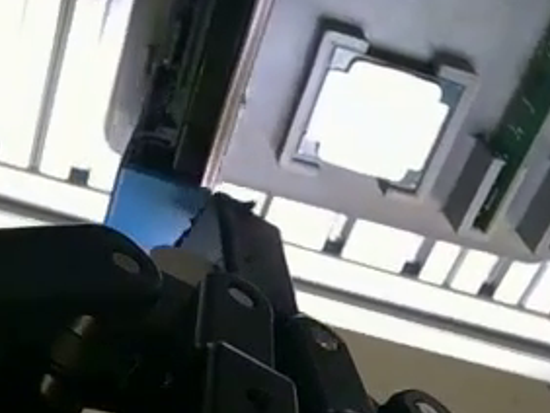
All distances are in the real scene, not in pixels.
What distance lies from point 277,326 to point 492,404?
1399 mm

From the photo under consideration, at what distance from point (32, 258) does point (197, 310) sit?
25 mm

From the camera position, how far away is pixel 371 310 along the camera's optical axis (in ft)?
1.224

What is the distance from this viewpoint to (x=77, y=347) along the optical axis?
3.79 inches

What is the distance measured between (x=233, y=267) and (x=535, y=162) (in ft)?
0.779

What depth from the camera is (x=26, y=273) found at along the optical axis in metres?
0.092

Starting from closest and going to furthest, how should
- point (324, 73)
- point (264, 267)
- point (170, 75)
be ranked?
point (264, 267) < point (170, 75) < point (324, 73)

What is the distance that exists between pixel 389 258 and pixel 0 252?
0.284m

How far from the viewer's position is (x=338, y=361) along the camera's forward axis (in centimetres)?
11.7

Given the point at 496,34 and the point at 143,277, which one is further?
the point at 496,34

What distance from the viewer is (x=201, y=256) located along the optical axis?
13.5 cm

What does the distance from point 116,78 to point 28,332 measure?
0.236m

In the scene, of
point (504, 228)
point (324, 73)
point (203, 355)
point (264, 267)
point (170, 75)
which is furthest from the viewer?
point (504, 228)

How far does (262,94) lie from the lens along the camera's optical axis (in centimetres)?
31.4

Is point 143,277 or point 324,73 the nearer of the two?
point 143,277

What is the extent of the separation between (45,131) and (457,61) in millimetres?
170

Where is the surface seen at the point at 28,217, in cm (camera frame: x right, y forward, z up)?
(-11.1, 33.9, -0.5)

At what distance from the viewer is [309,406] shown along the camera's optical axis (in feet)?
0.343

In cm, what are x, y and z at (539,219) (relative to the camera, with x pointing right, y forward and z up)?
(11.0, 33.4, -0.6)

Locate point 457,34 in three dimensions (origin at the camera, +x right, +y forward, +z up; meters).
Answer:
(0.069, 0.311, 0.065)

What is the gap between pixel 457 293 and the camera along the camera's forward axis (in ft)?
1.222

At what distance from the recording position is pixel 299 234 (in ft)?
1.156
